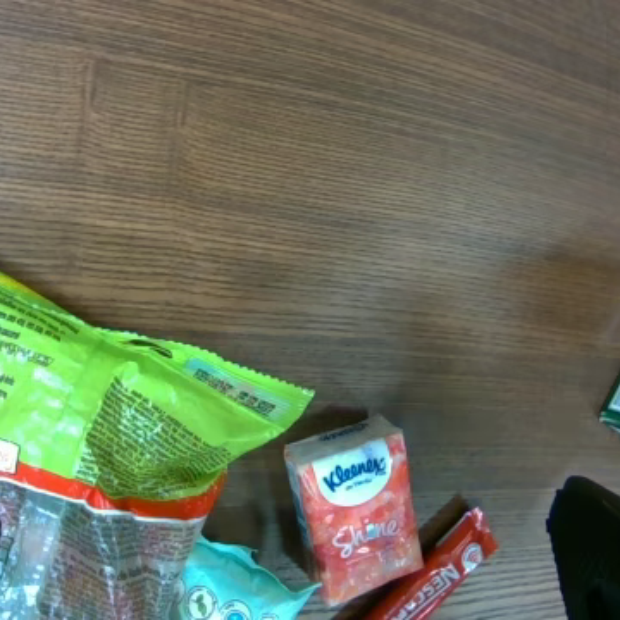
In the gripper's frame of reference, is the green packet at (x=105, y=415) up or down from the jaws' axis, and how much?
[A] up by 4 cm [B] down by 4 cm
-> B
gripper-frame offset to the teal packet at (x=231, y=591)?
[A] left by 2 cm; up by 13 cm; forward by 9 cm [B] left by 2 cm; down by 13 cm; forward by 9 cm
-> B
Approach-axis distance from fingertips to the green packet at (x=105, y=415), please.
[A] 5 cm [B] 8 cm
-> B
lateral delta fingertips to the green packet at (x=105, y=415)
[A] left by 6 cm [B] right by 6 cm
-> A
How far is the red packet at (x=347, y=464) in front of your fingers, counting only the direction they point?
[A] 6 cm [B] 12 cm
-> B
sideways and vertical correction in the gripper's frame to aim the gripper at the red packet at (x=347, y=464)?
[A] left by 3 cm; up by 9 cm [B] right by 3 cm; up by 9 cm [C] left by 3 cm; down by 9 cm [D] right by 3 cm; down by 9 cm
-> D
